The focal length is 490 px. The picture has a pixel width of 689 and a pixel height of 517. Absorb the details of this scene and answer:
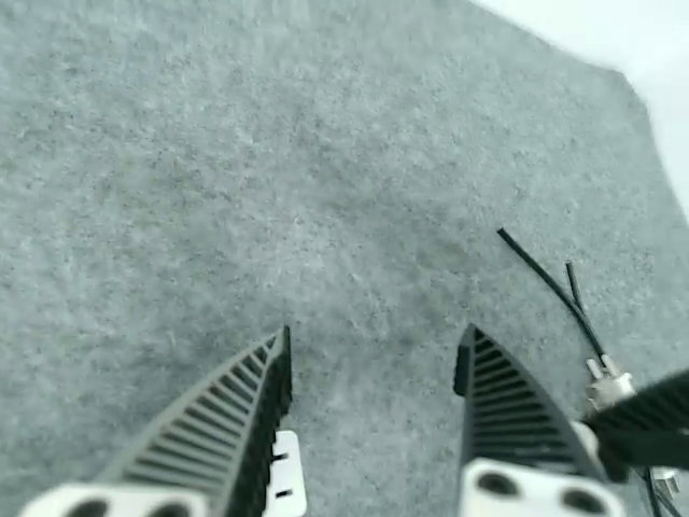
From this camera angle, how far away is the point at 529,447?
0.083 metres

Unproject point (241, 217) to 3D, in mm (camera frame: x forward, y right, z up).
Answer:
(179, -33, 14)

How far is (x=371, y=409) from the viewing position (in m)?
0.192

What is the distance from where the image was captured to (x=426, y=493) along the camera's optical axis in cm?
19.8

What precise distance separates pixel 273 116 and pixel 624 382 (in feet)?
0.753

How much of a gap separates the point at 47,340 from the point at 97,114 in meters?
0.074

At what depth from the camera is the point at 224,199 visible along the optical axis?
17.7 centimetres

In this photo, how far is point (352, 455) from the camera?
7.25 inches

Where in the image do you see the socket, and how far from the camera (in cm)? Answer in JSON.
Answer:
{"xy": [281, 478], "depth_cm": 16.9}

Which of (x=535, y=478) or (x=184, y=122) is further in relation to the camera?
(x=184, y=122)

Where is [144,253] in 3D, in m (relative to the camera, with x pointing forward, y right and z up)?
(0.160, -0.062, 0.001)

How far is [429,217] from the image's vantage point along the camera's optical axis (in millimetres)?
224

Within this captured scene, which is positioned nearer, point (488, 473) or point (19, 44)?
point (488, 473)

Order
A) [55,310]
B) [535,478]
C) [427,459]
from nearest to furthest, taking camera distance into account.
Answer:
1. [535,478]
2. [55,310]
3. [427,459]

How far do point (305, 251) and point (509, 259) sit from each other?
0.116 meters

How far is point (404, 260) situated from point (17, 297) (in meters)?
0.142

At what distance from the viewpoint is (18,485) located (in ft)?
0.437

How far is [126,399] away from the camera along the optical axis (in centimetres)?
15.1
